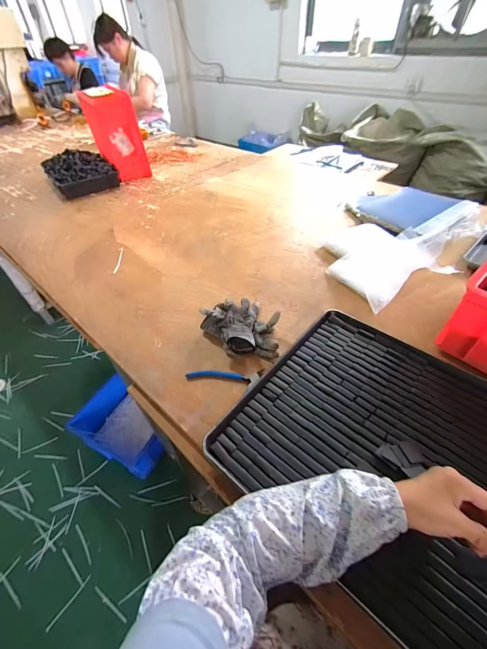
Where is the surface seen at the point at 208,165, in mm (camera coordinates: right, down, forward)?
(-170, -775, 1407)

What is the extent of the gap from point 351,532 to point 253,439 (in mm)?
177

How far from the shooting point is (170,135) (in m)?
1.796

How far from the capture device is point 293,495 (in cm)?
34.8

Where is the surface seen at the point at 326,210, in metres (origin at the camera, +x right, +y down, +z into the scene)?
(0.301, -0.410, 1.042)

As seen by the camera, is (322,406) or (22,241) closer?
(322,406)

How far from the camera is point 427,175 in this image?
227.2cm

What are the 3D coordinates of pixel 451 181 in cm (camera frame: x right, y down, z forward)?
(152.3, -105.1, 211.5)

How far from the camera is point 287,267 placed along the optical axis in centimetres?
78.8

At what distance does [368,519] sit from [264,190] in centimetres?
118.2

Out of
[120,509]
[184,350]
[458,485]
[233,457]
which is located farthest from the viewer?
[120,509]

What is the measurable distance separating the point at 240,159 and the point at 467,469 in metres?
1.535

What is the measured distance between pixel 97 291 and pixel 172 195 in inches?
24.01

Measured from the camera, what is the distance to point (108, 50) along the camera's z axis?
6.419 ft

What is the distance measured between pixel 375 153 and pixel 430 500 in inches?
94.81

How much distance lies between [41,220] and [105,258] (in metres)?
0.431

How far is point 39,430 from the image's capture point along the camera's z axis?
49.48 inches

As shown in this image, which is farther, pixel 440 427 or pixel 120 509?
pixel 120 509

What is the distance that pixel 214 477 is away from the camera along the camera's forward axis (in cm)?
44.0

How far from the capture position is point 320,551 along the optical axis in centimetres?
31.4

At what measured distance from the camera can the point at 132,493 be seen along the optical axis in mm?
1060

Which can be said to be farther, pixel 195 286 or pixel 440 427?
pixel 195 286

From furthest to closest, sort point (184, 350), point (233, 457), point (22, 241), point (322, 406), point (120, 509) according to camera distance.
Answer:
point (120, 509)
point (22, 241)
point (184, 350)
point (322, 406)
point (233, 457)
